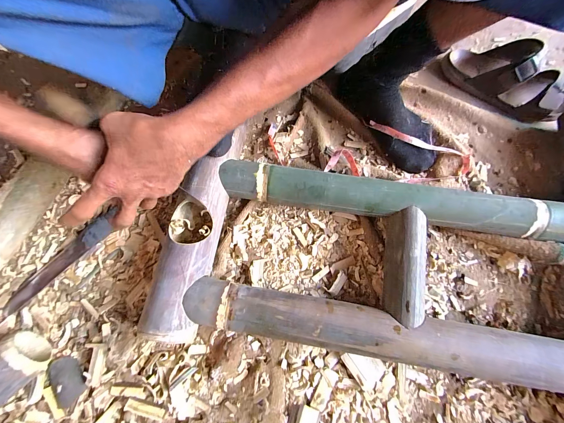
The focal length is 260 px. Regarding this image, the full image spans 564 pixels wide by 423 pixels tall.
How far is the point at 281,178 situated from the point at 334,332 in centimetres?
23.6

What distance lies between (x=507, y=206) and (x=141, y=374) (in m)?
0.599

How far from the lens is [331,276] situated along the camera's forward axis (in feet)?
1.400

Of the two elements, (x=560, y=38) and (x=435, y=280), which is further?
(x=560, y=38)

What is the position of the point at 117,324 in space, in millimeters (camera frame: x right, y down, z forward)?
(-256, 175, 397)

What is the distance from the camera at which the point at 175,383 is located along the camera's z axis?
37.0 centimetres

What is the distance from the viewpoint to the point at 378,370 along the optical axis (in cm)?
37.4

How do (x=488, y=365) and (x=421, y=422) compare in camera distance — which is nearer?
(x=488, y=365)

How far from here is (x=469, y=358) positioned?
32.1 centimetres

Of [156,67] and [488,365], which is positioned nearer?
[156,67]

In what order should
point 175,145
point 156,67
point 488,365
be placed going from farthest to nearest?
point 488,365, point 156,67, point 175,145

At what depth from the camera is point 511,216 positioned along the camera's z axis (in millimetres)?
379

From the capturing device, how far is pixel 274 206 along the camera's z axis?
1.553 ft

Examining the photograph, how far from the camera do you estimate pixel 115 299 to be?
1.366 feet

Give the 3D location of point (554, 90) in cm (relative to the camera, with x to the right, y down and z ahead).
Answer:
(49.8, -22.2, 46.6)

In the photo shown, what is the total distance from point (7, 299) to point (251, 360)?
1.352 feet

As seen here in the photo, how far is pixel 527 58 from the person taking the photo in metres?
0.459

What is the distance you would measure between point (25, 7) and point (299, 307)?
0.374m

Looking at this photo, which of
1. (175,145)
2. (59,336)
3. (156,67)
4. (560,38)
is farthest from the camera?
(560,38)

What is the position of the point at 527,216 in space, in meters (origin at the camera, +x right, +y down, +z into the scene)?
(0.364, 0.007, 0.377)

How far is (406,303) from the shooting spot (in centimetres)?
35.1

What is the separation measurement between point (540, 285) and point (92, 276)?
2.413 feet

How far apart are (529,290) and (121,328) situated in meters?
0.644
